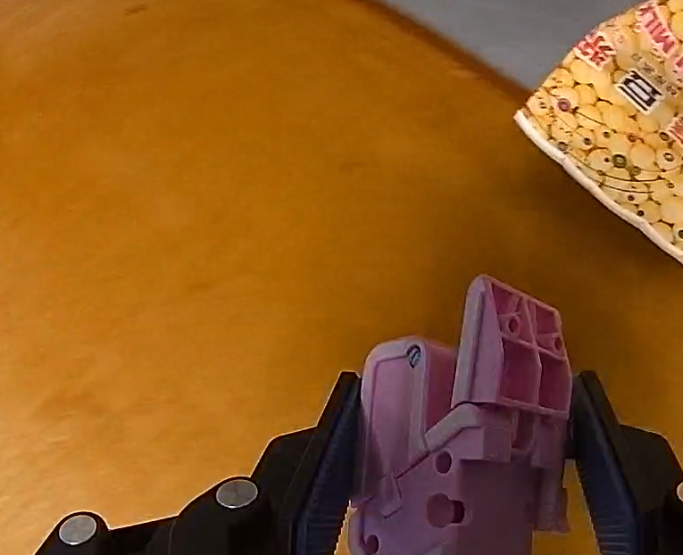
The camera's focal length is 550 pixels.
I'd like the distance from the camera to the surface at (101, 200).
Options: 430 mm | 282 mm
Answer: 282 mm
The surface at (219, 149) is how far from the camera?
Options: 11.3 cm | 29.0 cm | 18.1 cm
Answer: 29.0 cm
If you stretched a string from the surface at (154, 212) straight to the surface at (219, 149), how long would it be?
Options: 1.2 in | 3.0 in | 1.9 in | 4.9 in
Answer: 1.9 in
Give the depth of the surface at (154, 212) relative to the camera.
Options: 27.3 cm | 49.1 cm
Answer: 27.3 cm
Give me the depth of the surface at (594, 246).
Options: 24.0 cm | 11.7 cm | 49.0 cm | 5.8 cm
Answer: 24.0 cm
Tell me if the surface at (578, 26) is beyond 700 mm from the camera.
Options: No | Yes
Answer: Yes
